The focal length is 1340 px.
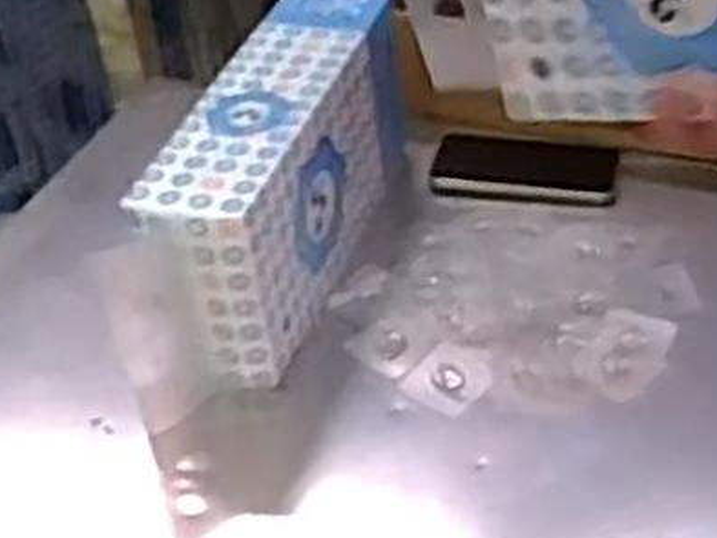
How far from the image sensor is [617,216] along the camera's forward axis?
1106mm

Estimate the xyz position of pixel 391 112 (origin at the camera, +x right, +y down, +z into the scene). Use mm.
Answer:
(30, -134, 1138)

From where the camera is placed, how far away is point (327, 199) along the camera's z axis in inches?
40.93

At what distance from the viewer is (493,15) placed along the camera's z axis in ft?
2.378

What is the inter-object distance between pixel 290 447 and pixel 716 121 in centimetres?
45.9

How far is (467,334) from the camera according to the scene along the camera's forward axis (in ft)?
3.313

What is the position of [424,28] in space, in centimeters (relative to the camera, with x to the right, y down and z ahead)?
(4.0, -14.5, 80.1)

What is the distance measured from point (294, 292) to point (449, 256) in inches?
5.60

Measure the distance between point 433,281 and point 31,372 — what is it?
314 millimetres

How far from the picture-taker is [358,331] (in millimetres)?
1045

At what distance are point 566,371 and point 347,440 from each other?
0.169 metres

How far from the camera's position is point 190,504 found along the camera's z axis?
102.6cm

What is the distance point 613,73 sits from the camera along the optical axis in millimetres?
699

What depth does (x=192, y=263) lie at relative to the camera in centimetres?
92.4

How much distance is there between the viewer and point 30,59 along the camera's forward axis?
5.957 feet

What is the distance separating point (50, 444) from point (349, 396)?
0.737ft

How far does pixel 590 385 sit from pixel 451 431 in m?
0.104

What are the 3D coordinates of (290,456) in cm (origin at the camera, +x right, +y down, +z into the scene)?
(-4.7, 13.9, 101.0)
